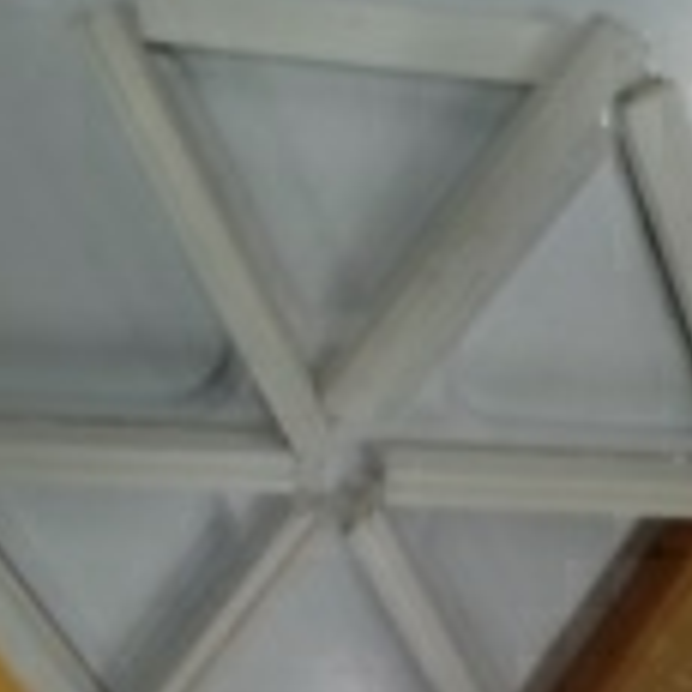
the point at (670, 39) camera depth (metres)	0.16
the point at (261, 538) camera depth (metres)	0.18
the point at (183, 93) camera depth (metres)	0.16
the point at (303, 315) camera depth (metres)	0.18
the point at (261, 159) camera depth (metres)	0.17
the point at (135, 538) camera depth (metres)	0.19
